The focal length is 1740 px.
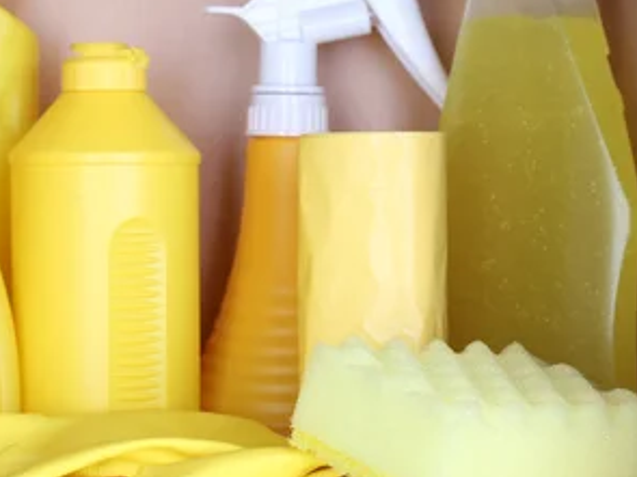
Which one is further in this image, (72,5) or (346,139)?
(72,5)

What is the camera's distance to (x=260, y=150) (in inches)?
34.0

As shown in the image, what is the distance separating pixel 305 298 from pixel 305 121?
11 cm

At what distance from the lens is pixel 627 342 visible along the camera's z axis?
2.65 ft

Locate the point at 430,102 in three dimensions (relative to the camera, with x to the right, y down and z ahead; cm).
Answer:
(6, -7, 94)

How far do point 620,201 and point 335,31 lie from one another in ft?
0.59

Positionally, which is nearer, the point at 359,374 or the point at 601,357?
the point at 359,374

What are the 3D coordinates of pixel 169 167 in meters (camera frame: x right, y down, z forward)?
(-0.07, -0.03, 0.81)

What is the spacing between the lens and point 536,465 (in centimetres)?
65

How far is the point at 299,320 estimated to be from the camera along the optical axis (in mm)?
801

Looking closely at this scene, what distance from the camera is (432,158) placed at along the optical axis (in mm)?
772

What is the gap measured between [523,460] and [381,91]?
1.08ft

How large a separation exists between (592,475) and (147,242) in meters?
0.25

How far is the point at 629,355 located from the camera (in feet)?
2.65

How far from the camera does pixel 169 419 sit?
2.53ft

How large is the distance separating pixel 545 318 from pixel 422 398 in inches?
7.7

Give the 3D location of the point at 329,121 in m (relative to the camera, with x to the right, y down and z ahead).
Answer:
(0.01, -0.06, 0.94)

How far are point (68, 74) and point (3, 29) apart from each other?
0.19 feet

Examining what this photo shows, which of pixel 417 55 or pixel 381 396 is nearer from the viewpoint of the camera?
pixel 381 396

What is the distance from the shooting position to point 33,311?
0.81 meters

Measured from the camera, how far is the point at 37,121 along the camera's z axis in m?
0.84
